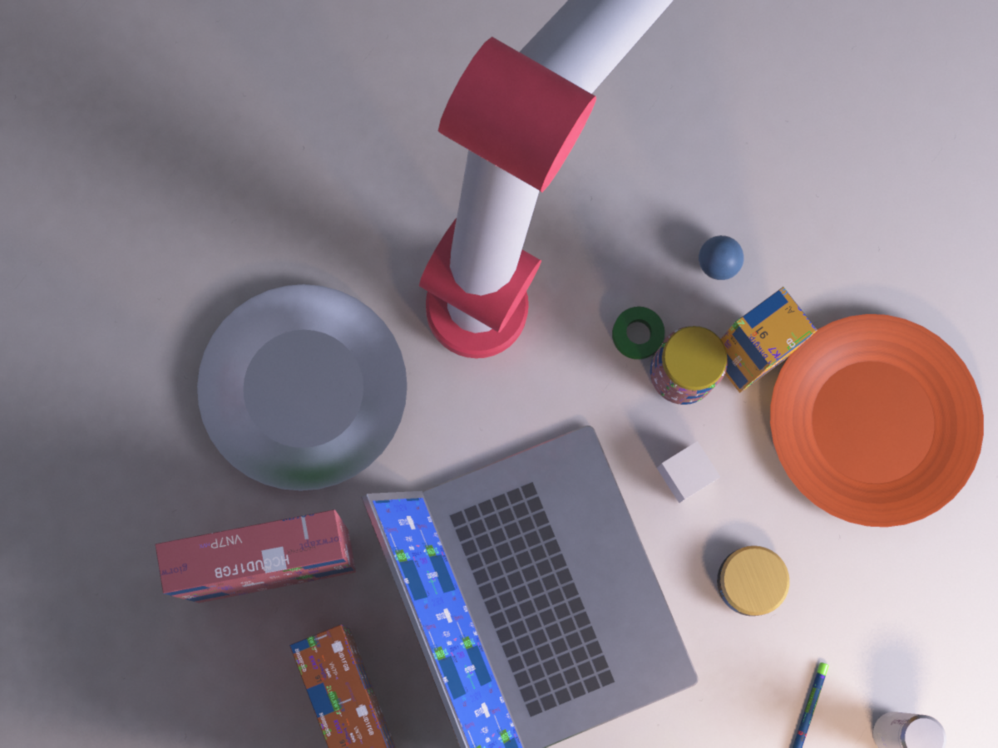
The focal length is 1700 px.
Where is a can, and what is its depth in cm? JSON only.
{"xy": [753, 581], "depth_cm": 206.6}
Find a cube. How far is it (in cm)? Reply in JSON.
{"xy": [688, 472], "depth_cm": 206.9}
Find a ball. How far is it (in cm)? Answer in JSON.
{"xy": [721, 258], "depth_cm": 211.2}
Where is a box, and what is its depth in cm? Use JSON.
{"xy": [255, 558], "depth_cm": 181.2}
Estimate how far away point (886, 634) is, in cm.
209.5
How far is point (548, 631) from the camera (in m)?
2.069
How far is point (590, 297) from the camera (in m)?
2.155
